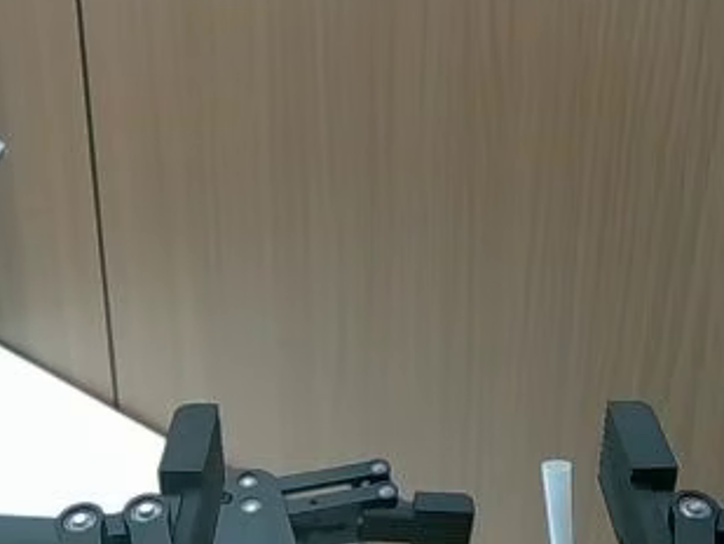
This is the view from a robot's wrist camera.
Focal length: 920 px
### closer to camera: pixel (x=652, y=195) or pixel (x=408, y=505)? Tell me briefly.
Pixel (x=408, y=505) is closest.

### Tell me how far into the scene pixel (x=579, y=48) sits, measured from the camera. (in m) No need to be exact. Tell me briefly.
About 0.40 m from the camera.

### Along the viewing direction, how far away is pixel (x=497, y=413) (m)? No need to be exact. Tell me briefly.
0.50 m.

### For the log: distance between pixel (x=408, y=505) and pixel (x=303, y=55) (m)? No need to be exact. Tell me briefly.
I'd say 0.30 m.

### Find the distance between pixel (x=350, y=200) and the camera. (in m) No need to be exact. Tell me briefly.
Somewhere near 0.52 m.

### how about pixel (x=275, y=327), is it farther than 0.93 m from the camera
No

